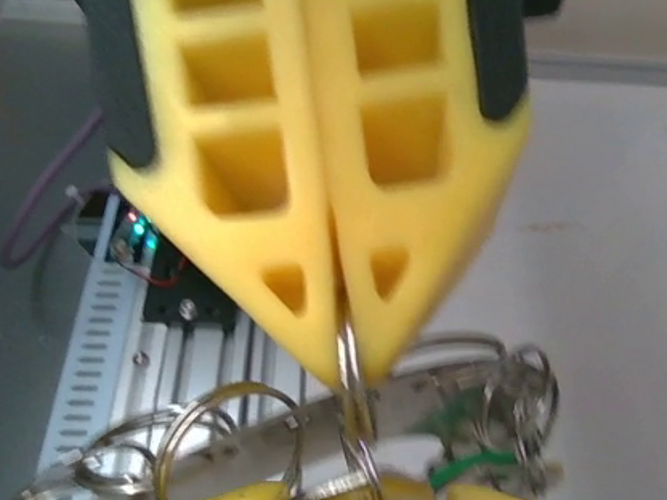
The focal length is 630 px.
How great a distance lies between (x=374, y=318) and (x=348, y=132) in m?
0.022

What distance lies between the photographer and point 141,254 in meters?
0.504

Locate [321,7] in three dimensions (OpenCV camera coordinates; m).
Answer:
(-0.001, -0.028, 0.074)

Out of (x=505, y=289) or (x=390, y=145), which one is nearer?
(x=390, y=145)

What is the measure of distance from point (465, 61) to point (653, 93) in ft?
2.234

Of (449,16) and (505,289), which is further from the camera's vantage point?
(505,289)

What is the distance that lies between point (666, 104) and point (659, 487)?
40.9 centimetres

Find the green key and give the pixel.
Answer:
(468,462)

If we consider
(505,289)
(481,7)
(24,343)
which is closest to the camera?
(481,7)

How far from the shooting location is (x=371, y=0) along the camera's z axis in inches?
2.89

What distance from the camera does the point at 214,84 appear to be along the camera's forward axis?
0.263 feet

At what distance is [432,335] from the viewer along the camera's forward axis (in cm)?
45.0

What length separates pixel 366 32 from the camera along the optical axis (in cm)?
7.6

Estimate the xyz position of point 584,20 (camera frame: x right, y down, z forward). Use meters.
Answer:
(0.289, -0.265, 0.725)

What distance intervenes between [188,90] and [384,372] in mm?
42

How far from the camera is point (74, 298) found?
48.6 centimetres

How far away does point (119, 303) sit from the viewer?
484mm

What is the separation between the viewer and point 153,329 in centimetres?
47.3
